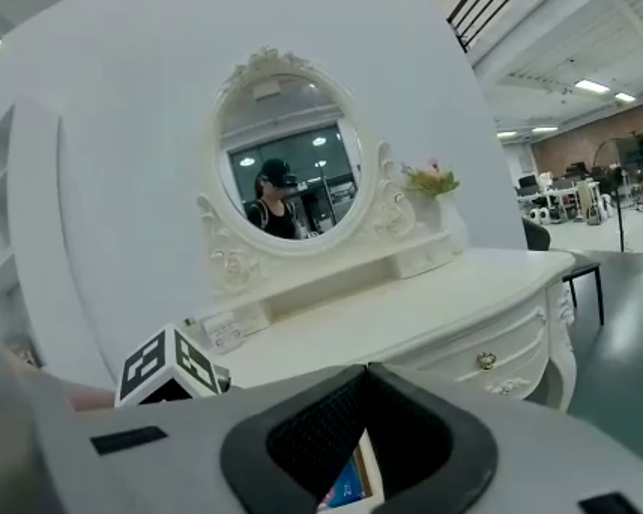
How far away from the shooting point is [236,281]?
0.681 metres

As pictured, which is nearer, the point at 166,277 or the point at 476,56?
the point at 166,277

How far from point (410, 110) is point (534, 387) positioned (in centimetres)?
88.0

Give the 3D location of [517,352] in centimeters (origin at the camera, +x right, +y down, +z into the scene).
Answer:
(33.7, 17.5, 29.0)

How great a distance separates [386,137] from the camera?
0.661 metres

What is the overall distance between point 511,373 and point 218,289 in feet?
2.528

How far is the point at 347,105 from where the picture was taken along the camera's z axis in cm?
65.4

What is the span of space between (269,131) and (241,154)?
0.117 m

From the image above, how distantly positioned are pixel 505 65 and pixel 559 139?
299.4 centimetres

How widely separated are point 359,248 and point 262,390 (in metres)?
0.613

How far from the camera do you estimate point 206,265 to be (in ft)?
2.264

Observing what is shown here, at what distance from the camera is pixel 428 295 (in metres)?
0.421

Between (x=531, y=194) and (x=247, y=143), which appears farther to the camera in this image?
(x=531, y=194)

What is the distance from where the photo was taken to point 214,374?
19.5 cm

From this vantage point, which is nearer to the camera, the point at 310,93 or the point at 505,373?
the point at 505,373

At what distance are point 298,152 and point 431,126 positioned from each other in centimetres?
47.9

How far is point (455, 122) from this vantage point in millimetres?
680

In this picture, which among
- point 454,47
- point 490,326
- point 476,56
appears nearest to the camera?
point 490,326

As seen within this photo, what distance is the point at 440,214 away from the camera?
0.645m

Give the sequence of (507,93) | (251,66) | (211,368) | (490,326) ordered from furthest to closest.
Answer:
(507,93) > (251,66) > (490,326) > (211,368)

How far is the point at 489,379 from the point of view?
0.302 meters

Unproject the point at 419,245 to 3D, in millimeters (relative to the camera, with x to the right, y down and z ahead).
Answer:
(258, -30, 559)

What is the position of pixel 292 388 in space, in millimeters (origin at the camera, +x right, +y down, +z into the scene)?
(-13, 51, 82)
